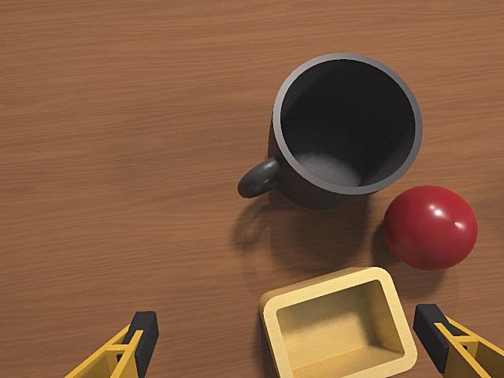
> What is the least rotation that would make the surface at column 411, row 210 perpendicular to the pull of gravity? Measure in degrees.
approximately 50 deg
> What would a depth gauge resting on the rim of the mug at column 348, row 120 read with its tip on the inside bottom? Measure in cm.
approximately 7.1 cm
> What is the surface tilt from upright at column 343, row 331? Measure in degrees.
approximately 90 deg
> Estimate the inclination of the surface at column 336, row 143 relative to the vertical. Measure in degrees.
approximately 90 deg
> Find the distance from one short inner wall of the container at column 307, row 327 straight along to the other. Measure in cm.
approximately 6.5 cm
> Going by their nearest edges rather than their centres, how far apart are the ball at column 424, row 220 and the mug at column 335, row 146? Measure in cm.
approximately 1.6 cm
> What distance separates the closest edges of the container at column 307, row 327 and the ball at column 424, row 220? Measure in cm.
approximately 1.9 cm
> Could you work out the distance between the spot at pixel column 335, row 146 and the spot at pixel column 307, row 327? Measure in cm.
approximately 13.3 cm
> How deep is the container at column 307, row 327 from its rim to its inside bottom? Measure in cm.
approximately 4.1 cm
